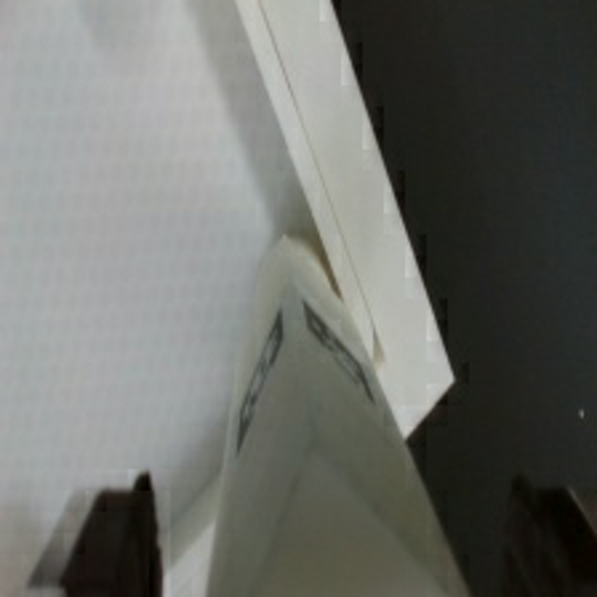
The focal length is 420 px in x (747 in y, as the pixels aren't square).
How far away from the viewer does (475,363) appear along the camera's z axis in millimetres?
196

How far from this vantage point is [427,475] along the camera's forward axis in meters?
0.201

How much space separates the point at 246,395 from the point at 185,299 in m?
0.078

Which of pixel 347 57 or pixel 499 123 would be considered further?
pixel 499 123

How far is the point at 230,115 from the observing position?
171 millimetres

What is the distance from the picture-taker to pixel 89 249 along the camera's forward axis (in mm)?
173

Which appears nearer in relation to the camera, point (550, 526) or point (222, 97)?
point (550, 526)

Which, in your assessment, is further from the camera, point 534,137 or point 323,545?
point 534,137

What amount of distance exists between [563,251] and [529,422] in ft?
0.156

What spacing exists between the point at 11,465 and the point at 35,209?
6.4 centimetres

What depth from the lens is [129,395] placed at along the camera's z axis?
182 mm

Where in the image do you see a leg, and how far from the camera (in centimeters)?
(321, 449), 5.6 centimeters

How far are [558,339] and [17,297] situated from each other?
9.38 inches

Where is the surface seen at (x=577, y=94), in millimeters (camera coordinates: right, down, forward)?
(120, -49, 184)

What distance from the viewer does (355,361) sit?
0.370 ft

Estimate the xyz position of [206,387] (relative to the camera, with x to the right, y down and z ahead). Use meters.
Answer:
(-0.042, 0.023, 0.184)

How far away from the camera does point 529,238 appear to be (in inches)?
7.50

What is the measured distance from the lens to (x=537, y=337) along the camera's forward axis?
197mm
